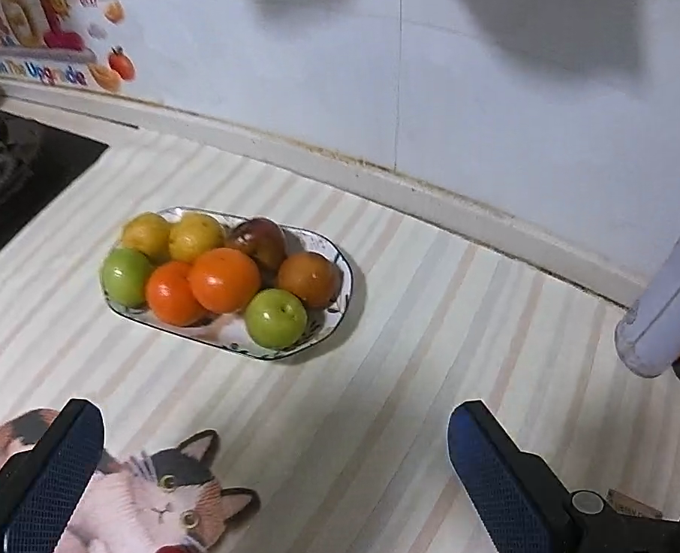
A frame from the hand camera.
nearer the camera? the spot at pixel (x=319, y=494) or the spot at pixel (x=540, y=371)
Reply in plain English.
Answer:
The spot at pixel (x=319, y=494).
Where along the depth axis is the spot at pixel (x=224, y=465), counting from the camera (inches)? Round it. Reply in plain English.
Answer:
The depth is 15 inches.
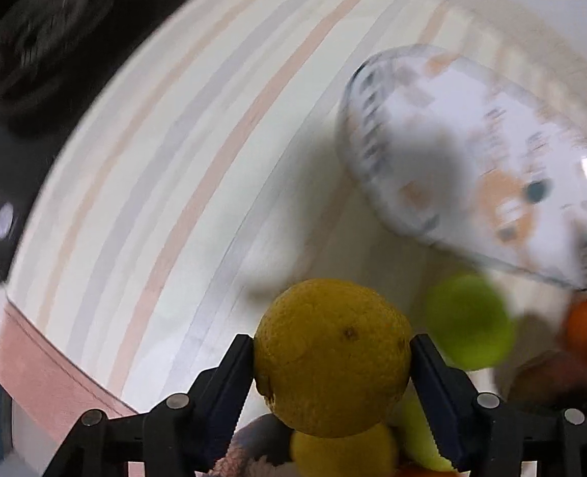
Where along the depth axis is the spot at pixel (x=401, y=7), counting from the camera (inches)? Round it. Reply in plain English.
Answer:
The depth is 10 inches.
